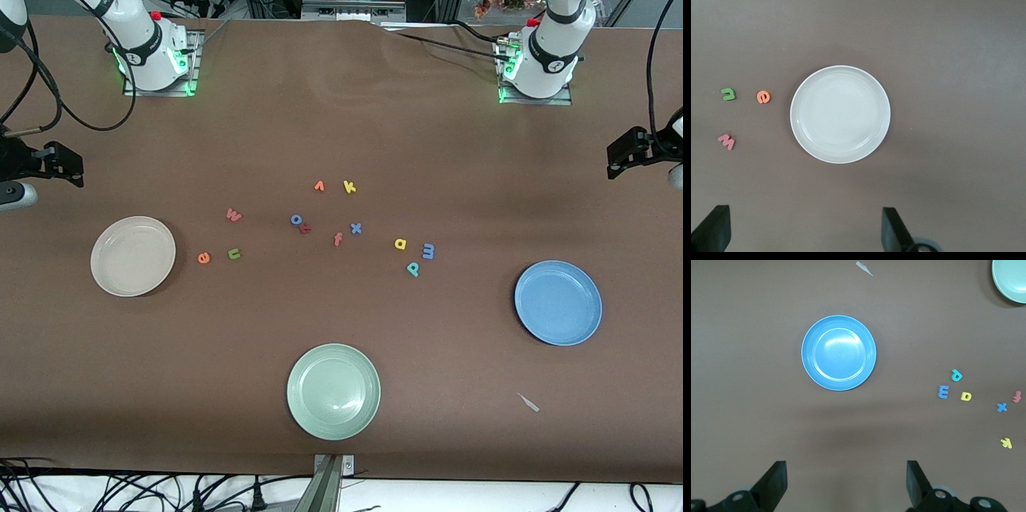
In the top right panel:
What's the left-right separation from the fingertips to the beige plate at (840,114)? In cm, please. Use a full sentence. Compared with the fingertips, the beige plate at (840,114) sits off to the side by 5 cm right.
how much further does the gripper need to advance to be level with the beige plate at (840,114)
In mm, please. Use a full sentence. The approach depth from the fingertips to the beige plate at (840,114) is about 370 mm.
